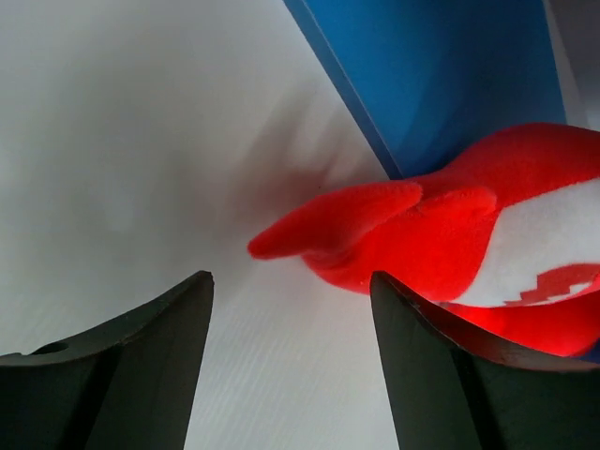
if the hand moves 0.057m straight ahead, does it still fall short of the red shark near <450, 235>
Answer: no
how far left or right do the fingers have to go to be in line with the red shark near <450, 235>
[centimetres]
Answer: I'd say 7.3cm right.
